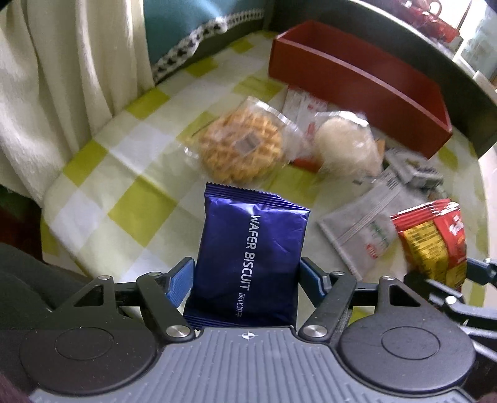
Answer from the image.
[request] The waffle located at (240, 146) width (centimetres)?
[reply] 8.3cm
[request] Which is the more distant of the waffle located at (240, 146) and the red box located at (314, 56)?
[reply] the red box
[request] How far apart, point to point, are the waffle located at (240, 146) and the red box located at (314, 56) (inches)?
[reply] 7.0in
